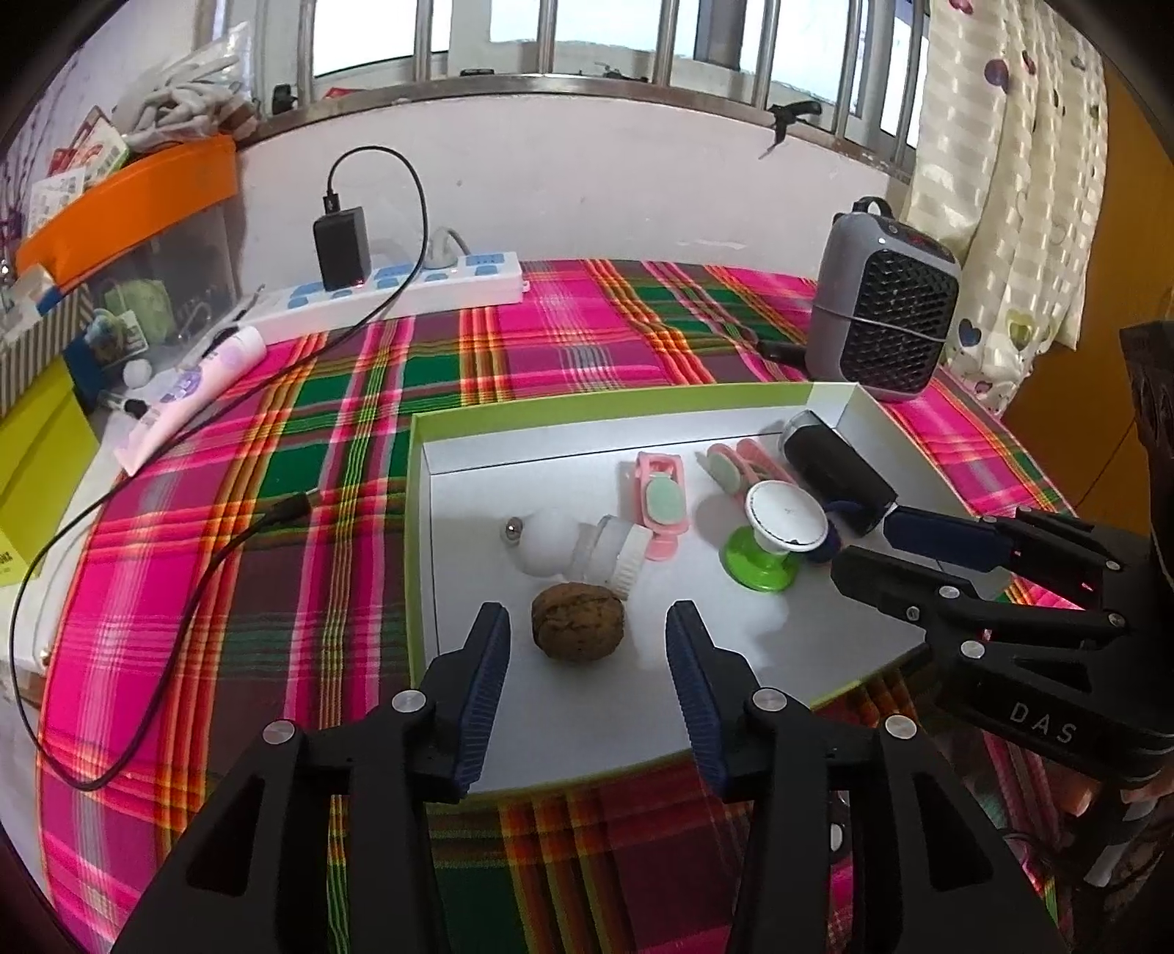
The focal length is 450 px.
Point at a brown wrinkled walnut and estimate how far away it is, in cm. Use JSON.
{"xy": [578, 622], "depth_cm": 13.0}
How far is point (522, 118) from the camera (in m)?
0.362
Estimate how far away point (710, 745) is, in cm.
7.3
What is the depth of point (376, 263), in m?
0.444
